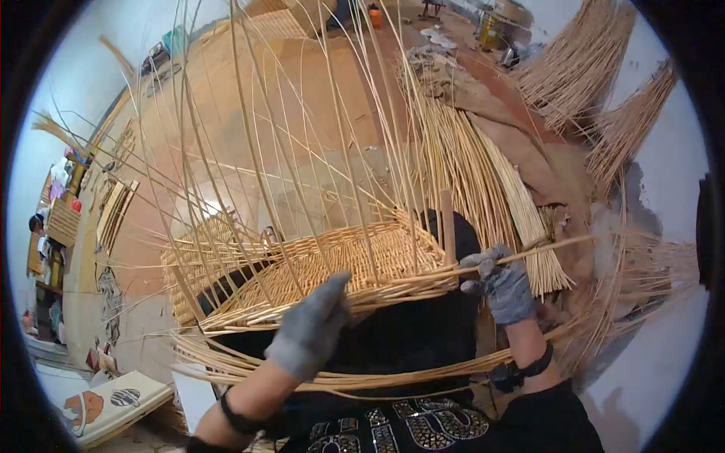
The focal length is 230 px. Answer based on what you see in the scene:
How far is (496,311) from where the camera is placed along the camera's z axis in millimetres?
274

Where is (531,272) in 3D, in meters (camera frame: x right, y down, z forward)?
(0.665, 0.155, 0.714)

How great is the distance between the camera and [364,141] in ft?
3.487

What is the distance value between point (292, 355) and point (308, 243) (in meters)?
0.537

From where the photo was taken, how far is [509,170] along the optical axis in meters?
0.850

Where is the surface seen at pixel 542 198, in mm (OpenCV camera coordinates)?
(734, -140, 721)

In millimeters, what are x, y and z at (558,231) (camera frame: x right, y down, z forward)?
(764, -8, 653)

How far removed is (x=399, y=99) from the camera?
1090mm

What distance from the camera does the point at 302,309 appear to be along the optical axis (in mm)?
226

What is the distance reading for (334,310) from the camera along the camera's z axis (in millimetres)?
245

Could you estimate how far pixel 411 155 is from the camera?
99.0cm

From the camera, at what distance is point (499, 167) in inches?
34.71

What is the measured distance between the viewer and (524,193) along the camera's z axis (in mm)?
799
